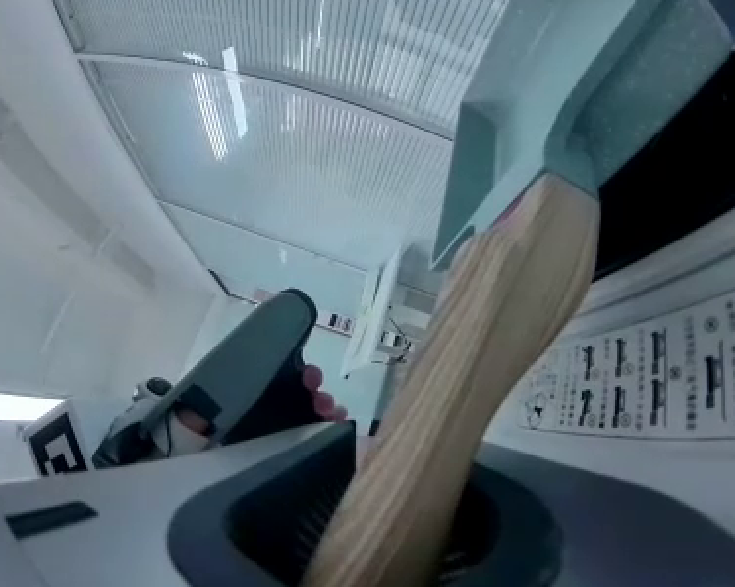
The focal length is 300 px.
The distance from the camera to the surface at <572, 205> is 7 cm.
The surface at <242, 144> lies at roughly 110 cm from the camera.
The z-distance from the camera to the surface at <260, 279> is 260 cm.
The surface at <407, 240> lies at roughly 141 cm from the camera.
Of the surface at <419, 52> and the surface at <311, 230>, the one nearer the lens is the surface at <419, 52>.
